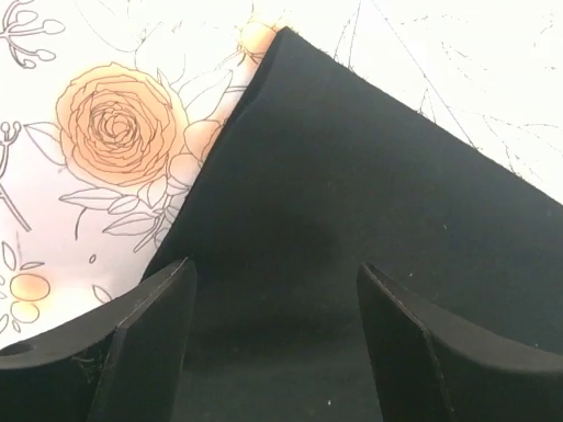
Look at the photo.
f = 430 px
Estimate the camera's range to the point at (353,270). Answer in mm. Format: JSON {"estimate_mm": 172}
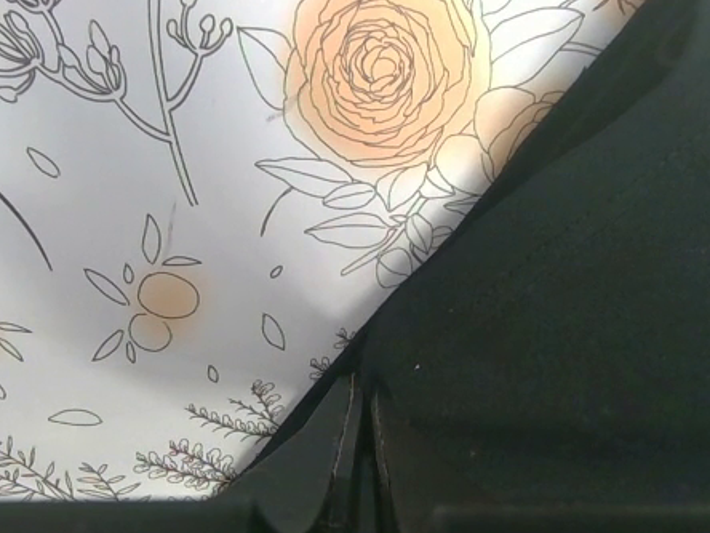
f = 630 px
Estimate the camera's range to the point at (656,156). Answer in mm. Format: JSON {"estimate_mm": 136}
